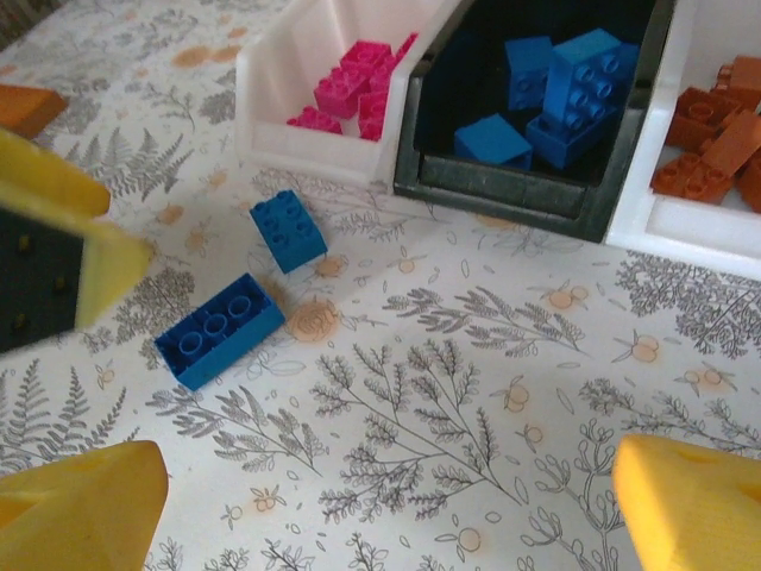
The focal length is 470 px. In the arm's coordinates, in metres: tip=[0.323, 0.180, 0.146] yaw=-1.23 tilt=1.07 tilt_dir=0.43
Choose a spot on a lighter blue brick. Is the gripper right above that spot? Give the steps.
Lighter blue brick: at (288, 228)
Where the gripper would land: (437, 545)
Offset right in the image ≈ -0.077 m
Offset up in the image ≈ 0.173 m
Image right, in the arm's axes = (cos(yaw), sin(yaw)) = (cos(-1.23), sin(-1.23)) = (0.334, -0.942)
Image up, in the arm's axes = (-sin(yaw), cos(yaw)) = (0.942, 0.334)
Move = offset right · image right + offset up · image up = -0.077 · (0.334, -0.942) + 0.173 · (0.942, 0.334) = (0.137, 0.130) m
Target = tip + move = (0.323, 0.180) + (0.137, 0.130) = (0.460, 0.310) m
Length of the move = √(0.137² + 0.130²) = 0.189 m
Lined up (within 0.02 m)? 0.189 ≥ 0.02, so no
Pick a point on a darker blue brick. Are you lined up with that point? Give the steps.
Darker blue brick: at (220, 330)
Where the gripper would land: (437, 545)
Offset right in the image ≈ -0.111 m
Offset up in the image ≈ 0.107 m
Image right, in the arm's axes = (cos(yaw), sin(yaw)) = (cos(-1.23), sin(-1.23)) = (0.334, -0.942)
Image up, in the arm's axes = (-sin(yaw), cos(yaw)) = (0.942, 0.334)
Move = offset right · image right + offset up · image up = -0.111 · (0.334, -0.942) + 0.107 · (0.942, 0.334) = (0.064, 0.140) m
Target = tip + move = (0.323, 0.180) + (0.064, 0.140) = (0.387, 0.320) m
Length of the move = √(0.064² + 0.140²) = 0.154 m
Lined up (within 0.02 m)? 0.154 ≥ 0.02, so no
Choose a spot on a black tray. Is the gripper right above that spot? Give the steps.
Black tray: at (500, 190)
Where the gripper would land: (437, 545)
Offset right in the image ≈ 0.050 m
Offset up in the image ≈ 0.166 m
Image right, in the arm's axes = (cos(yaw), sin(yaw)) = (cos(-1.23), sin(-1.23)) = (0.334, -0.942)
Image up, in the arm's axes = (-sin(yaw), cos(yaw)) = (0.942, 0.334)
Move = offset right · image right + offset up · image up = 0.050 · (0.334, -0.942) + 0.166 · (0.942, 0.334) = (0.173, 0.008) m
Target = tip + move = (0.323, 0.180) + (0.173, 0.008) = (0.496, 0.188) m
Length of the move = √(0.173² + 0.008²) = 0.173 m
Lined up (within 0.02 m)? 0.173 ≥ 0.02, so no
